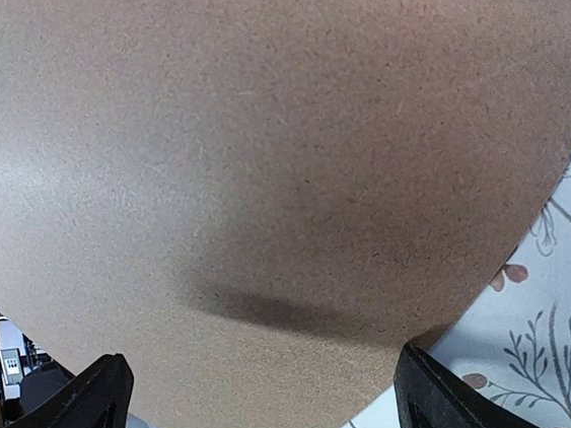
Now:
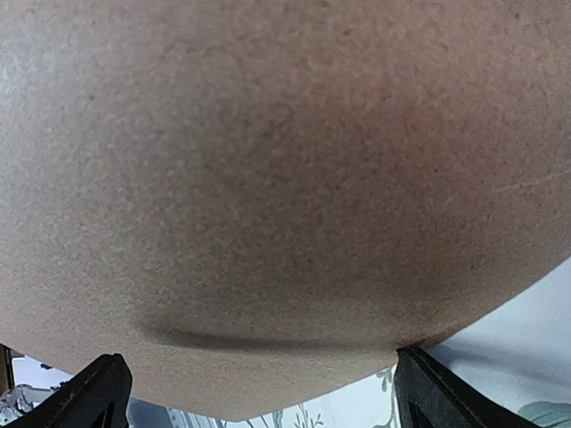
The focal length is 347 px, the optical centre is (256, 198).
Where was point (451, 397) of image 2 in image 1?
on the gripper
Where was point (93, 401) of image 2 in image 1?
on the gripper
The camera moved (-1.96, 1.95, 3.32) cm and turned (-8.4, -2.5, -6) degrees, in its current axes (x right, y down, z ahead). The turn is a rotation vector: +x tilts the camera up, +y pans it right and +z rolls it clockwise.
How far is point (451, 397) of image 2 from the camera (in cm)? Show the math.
In image 1: it moves with the camera, so can't triangulate
Estimated depth ≈ 6.4 cm
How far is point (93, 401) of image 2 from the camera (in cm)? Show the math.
In image 1: it moves with the camera, so can't triangulate
Estimated depth ≈ 7.4 cm
